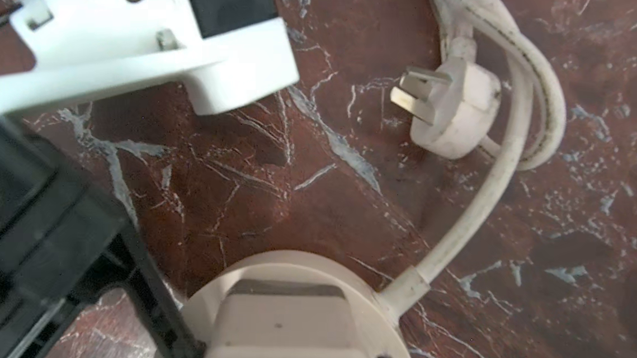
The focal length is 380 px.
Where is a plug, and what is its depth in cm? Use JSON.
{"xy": [449, 97], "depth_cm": 14.6}
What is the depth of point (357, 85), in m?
0.180
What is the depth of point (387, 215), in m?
0.172
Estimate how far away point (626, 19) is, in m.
0.180
